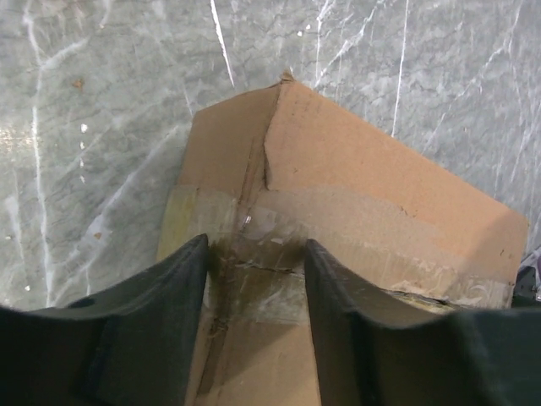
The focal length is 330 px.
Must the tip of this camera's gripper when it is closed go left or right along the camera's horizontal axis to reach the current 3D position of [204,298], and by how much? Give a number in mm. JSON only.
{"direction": "left", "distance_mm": 21}

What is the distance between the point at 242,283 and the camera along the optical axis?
0.132 metres

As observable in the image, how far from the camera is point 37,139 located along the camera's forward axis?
17.8 cm

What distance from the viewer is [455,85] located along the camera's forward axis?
377mm

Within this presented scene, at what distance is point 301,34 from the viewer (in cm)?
26.0

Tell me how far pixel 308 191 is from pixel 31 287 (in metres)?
0.163

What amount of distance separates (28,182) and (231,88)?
13.7 centimetres

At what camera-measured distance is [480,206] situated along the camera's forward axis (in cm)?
23.0

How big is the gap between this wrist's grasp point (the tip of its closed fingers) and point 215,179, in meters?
0.037

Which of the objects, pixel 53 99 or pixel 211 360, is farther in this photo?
pixel 53 99

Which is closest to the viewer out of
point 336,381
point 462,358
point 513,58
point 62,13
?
point 462,358

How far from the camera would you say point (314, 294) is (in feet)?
0.360

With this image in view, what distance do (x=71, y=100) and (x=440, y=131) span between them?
0.359 meters

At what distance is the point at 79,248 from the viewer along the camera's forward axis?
194 millimetres

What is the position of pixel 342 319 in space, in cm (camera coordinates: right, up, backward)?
(1.5, -2.4, -6.9)

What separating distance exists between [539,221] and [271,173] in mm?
607

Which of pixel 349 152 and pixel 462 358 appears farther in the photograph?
pixel 349 152

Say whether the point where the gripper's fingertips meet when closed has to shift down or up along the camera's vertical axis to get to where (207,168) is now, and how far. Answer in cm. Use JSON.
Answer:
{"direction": "up", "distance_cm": 3.6}

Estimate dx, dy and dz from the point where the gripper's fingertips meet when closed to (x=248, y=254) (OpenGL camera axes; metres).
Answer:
(-0.002, -0.002, 0.017)

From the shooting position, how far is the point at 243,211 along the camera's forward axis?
0.432 ft

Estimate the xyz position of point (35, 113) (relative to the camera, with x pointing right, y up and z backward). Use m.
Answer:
(-0.126, 0.049, -0.177)

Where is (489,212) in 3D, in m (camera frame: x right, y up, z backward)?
(0.160, -0.006, -0.238)

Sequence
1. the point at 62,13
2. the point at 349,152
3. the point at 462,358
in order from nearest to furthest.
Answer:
the point at 462,358
the point at 349,152
the point at 62,13

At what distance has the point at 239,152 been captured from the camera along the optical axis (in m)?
0.143

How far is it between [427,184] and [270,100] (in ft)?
0.373

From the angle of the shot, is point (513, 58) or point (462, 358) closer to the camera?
point (462, 358)

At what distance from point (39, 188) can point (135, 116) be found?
0.221 feet
